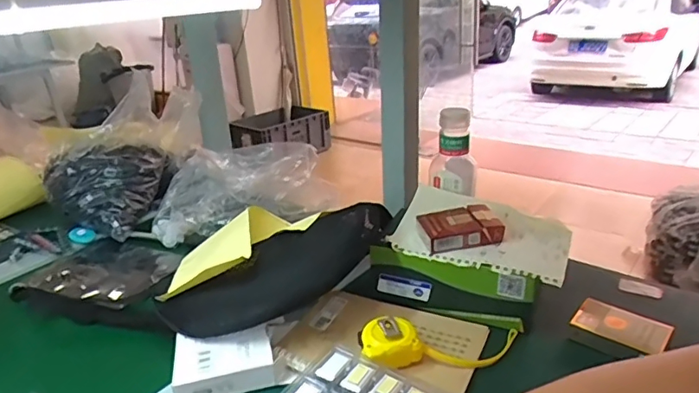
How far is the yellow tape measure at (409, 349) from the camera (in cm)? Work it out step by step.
Edge pixels: (358, 338), (505, 353)
Real size ≈ 15.6 cm
Apparent size = √((505 - 358)² + (353 - 338)²) = 148 px
Focal length ≈ 510 px
Depth = focal length · real size / apparent size = 510 · 15.6 / 148 = 53.8 cm
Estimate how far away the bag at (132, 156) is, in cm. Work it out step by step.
Edge pixels: (195, 92), (71, 220)
Real size ≈ 31.7 cm
Apparent size = √((195 - 71)² + (220 - 92)²) = 178 px
Depth = focal length · real size / apparent size = 510 · 31.7 / 178 = 90.8 cm
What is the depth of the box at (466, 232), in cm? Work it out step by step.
Edge pixels: (420, 234), (503, 222)
Real size ≈ 10.0 cm
Apparent size = √((503 - 420)² + (234 - 222)²) = 84 px
Depth = focal length · real size / apparent size = 510 · 10.0 / 84 = 60.7 cm
